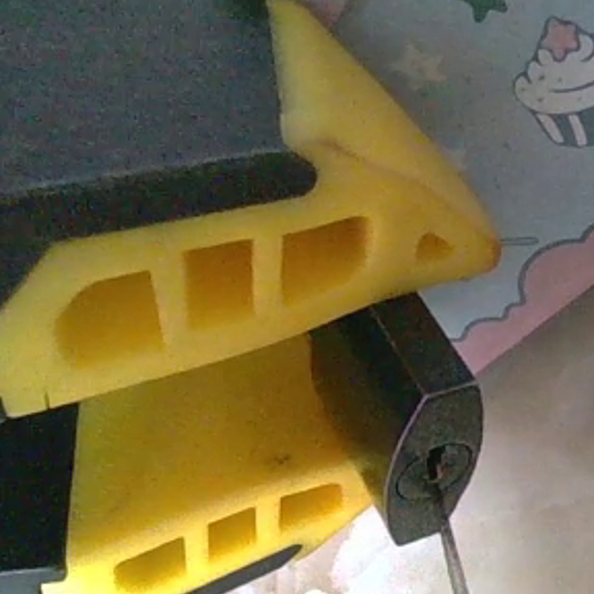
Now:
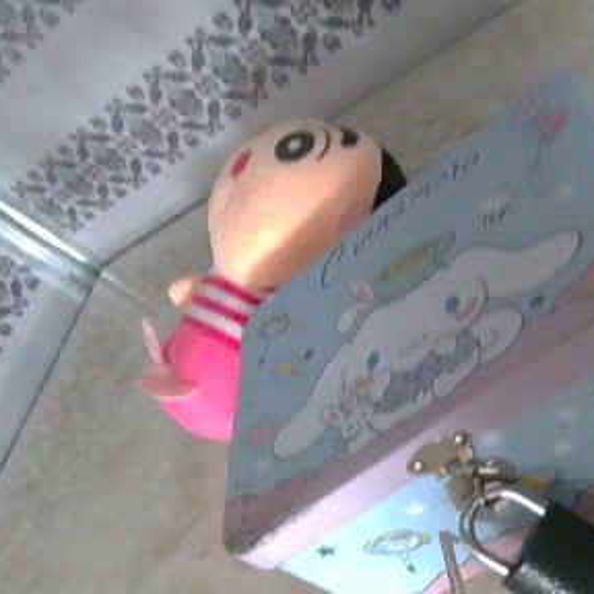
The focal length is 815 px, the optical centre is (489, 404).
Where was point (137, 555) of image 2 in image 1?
hidden
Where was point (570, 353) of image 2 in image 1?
out of view
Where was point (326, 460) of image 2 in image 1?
hidden
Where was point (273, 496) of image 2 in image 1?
hidden
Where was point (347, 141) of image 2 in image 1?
out of view
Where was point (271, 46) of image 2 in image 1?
out of view
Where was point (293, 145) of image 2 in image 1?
out of view
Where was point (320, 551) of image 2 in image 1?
hidden
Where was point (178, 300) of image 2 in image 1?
hidden
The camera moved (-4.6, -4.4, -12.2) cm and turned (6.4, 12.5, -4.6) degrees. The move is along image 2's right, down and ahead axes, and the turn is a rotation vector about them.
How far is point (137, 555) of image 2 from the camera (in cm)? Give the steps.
Match in image 1: hidden, so can't triangulate
Depth by eye: about 46.8 cm
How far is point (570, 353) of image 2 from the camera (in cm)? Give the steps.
Match in image 1: out of view, so can't triangulate
Depth by eye: about 22.2 cm
